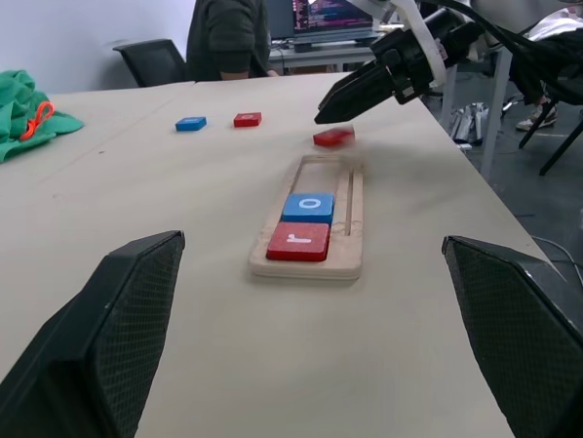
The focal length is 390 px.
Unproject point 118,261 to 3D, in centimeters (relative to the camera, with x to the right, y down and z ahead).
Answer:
(-3.3, 0.8, 7.3)

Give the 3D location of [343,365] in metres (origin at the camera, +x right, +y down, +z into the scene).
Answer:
(0.020, 0.055, 0.144)

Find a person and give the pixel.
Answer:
[233,30]

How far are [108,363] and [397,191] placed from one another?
241 mm

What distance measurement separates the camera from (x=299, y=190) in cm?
28.2

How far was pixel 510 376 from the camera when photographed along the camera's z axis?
0.238 feet

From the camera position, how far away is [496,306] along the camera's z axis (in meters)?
0.078

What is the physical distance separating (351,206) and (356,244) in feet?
0.155

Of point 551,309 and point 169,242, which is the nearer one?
point 551,309

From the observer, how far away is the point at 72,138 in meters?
0.471

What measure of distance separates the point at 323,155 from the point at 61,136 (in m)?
0.359

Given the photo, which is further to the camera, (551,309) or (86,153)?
(86,153)

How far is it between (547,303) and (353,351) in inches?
3.75

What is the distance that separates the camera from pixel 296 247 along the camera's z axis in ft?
0.659

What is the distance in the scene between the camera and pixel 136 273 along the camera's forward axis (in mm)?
71

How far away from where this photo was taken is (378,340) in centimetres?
15.4

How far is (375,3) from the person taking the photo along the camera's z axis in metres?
0.307

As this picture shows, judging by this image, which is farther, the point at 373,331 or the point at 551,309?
the point at 373,331
